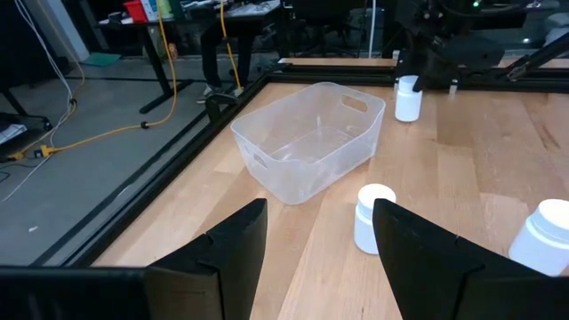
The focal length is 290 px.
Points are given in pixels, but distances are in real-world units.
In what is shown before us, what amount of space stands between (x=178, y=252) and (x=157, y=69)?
334.4 cm

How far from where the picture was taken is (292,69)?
74.3 cm

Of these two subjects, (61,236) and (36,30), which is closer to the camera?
(61,236)

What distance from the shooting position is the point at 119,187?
190.9 centimetres

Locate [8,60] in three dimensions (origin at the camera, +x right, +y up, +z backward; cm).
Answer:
(-324.9, 118.9, -332.5)

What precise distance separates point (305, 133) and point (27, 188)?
244.9 cm

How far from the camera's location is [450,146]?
442 millimetres

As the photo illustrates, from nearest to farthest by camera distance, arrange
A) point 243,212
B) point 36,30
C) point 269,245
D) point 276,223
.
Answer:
point 243,212
point 269,245
point 276,223
point 36,30

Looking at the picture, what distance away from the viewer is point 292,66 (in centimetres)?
75.0

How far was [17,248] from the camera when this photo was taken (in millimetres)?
1595

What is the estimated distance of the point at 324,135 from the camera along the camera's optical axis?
1.644 feet

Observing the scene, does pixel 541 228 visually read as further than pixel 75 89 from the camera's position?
No

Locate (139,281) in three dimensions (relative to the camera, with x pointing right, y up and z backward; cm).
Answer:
(-1.8, -1.5, -3.6)

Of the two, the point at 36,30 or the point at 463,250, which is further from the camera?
the point at 36,30

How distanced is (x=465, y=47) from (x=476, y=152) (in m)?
0.15

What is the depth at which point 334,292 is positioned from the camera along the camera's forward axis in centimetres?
28.3

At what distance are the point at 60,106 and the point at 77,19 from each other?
191.2 cm

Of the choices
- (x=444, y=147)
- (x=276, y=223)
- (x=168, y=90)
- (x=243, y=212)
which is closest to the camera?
(x=243, y=212)

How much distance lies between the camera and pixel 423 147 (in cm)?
44.8

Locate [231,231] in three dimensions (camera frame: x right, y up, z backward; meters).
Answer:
(-0.015, -0.018, -0.076)

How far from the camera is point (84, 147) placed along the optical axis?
2.42 metres

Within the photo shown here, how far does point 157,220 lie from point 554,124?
2.038 ft
